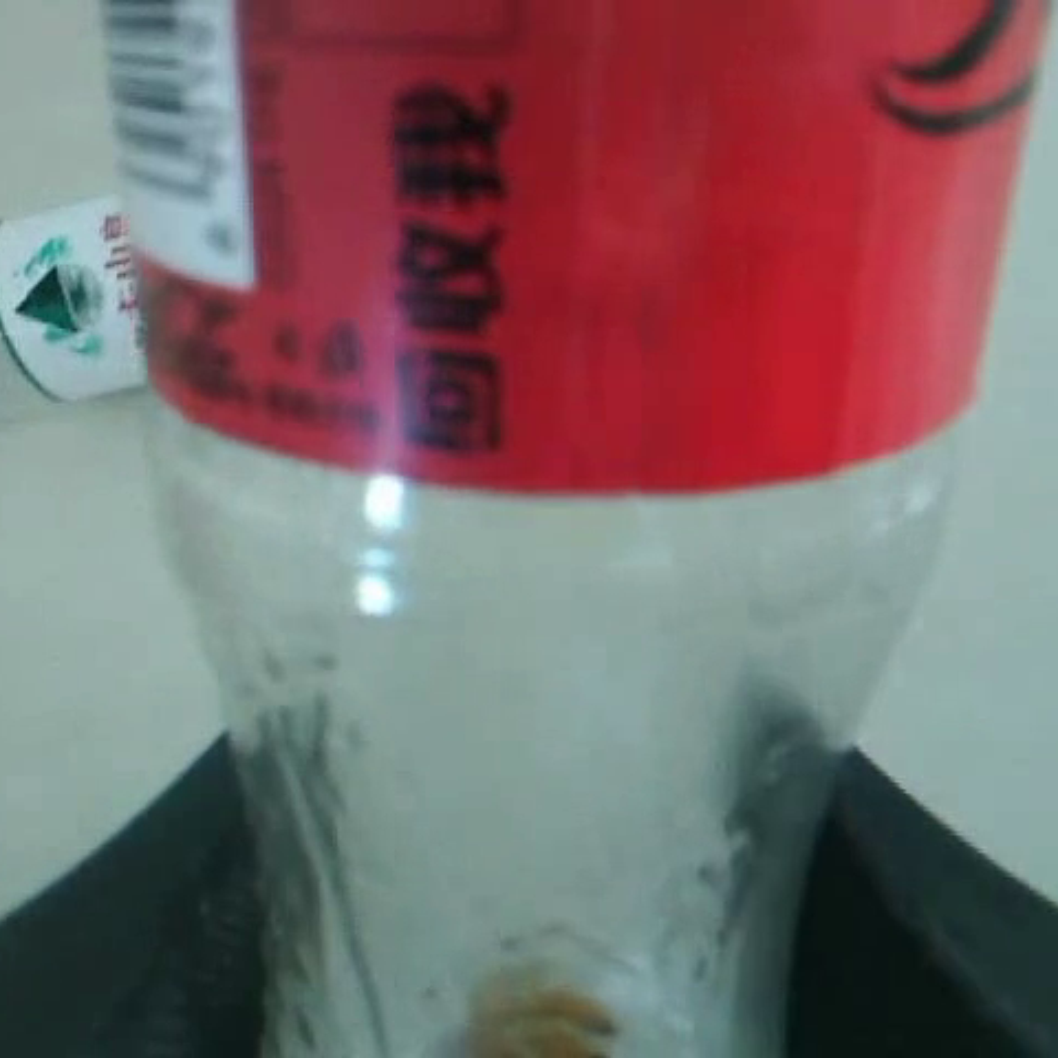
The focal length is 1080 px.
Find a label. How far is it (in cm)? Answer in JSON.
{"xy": [62, 292], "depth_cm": 33.2}
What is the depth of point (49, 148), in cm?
43.4
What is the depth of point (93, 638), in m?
0.354
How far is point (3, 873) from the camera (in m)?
0.332
